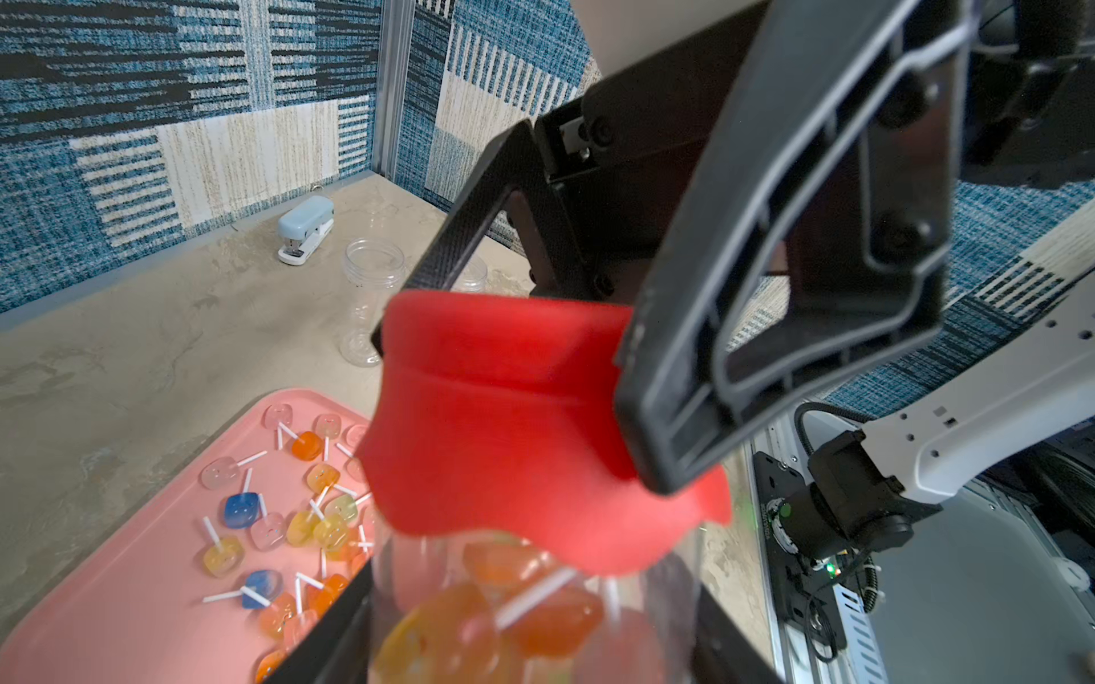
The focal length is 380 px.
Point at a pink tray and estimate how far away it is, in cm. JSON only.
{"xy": [123, 623], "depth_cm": 22.6}
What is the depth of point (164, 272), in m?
0.40
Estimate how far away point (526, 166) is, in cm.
11.8
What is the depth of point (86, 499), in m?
0.26
